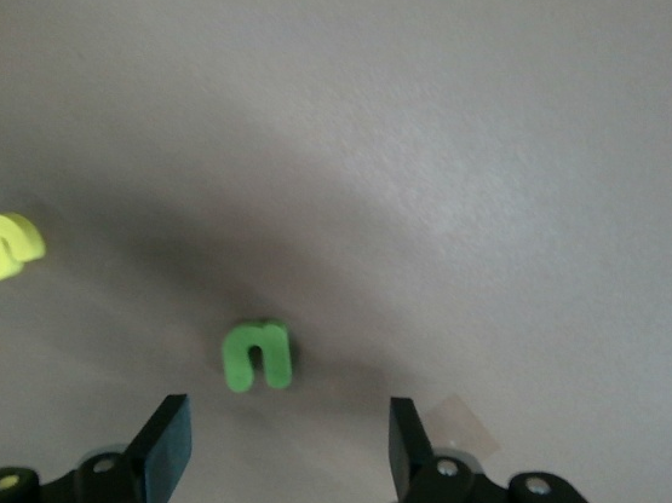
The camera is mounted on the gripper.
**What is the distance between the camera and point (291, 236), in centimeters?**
The camera is 17.2 centimeters from point (291, 236).

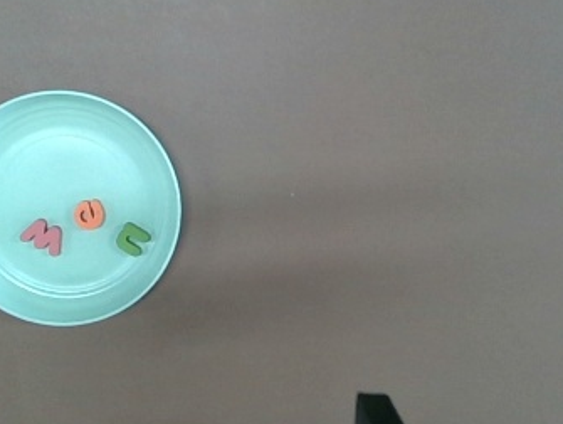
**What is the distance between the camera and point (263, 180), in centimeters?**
The camera is 56.7 centimeters from point (263, 180).

